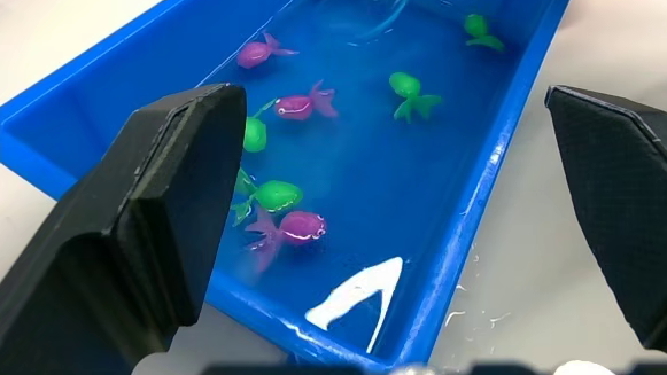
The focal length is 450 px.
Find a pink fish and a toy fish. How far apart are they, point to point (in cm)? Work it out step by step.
Pink fish: at (296, 107), depth ≈ 27.6 cm
Toy fish: at (404, 84), depth ≈ 29.6 cm
Difference across the image ≈ 6.9 cm
Depth difference = 29.6 − 27.6 = 2.0 cm
Distance = √(difference across the image² + depth difference²) = √(6.9² + 2.0²) = 7.2 cm
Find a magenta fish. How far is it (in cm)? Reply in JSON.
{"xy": [302, 227], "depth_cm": 21.4}
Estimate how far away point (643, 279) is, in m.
0.068
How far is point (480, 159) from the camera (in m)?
0.195
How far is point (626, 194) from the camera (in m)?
0.071
